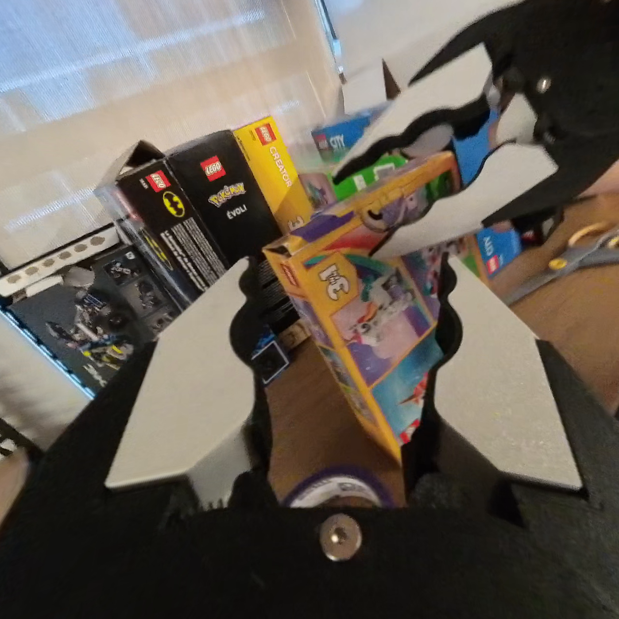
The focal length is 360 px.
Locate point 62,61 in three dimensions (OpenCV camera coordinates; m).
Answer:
(-0.341, -0.353, 0.527)

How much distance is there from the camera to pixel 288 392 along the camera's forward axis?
0.415 meters

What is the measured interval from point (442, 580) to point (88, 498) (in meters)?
0.056

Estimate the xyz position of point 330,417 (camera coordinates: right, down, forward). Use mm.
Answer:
(24, 103, 355)

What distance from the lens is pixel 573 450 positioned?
2.39 inches

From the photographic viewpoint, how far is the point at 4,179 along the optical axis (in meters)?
0.525

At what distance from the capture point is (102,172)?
1.913ft

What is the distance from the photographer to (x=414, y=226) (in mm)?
183

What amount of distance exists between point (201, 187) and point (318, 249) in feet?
0.738

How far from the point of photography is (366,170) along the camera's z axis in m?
0.349

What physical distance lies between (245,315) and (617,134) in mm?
173

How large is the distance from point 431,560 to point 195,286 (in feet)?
1.145

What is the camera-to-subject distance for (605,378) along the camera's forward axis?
0.831ft

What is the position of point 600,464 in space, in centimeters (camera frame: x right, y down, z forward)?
(5.1, 2.7, 5.8)

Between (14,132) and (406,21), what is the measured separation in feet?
2.026

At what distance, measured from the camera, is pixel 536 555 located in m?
0.047

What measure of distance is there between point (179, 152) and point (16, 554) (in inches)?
14.30

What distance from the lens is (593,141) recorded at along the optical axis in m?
0.140
